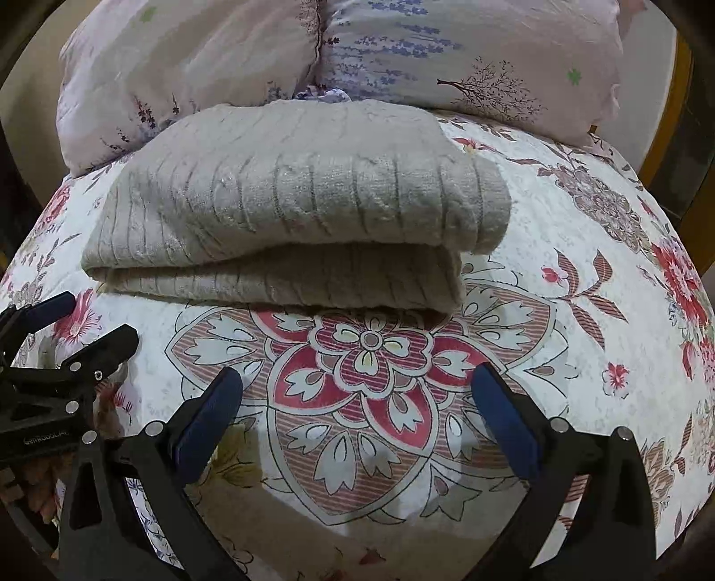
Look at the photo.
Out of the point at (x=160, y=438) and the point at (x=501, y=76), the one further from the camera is the point at (x=501, y=76).
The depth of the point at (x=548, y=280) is one hundred thirty-six millimetres.
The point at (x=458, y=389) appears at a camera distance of one hundred six millimetres.
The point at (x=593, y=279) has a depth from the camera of one hundred thirty-five millimetres.
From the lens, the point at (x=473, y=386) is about one hundred two millimetres away.
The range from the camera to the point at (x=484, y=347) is one hundred sixteen millimetres.
